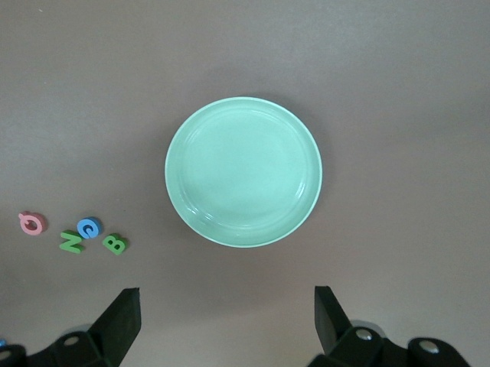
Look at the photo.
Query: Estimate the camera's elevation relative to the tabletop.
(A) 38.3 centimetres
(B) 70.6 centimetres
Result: A
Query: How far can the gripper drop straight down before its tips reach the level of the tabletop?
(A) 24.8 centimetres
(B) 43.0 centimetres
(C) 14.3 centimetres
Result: A
